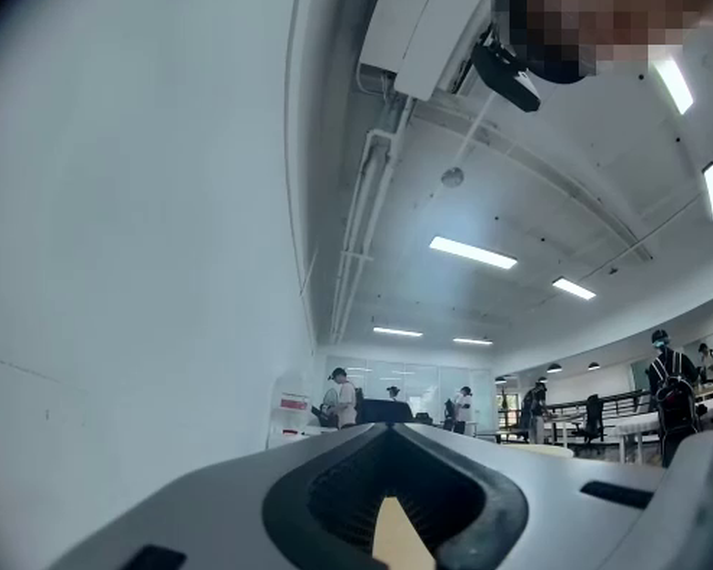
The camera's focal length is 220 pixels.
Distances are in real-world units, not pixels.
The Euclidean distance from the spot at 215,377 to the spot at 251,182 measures 69.8 centimetres.
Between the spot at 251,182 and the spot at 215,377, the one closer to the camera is the spot at 215,377.
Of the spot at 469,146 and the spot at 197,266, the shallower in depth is the spot at 197,266.
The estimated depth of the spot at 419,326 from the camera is 568.8 centimetres.
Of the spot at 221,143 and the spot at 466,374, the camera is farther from the spot at 466,374.
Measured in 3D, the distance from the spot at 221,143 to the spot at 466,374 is 644.5 centimetres.
